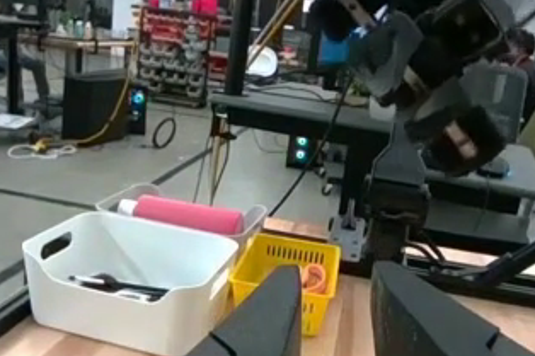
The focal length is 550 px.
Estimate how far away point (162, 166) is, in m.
4.18
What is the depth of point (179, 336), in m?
0.53
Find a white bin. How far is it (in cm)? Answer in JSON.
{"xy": [157, 254], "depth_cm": 65.2}
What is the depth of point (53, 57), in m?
4.46
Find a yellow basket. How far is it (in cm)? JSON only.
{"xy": [275, 251], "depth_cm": 71.2}
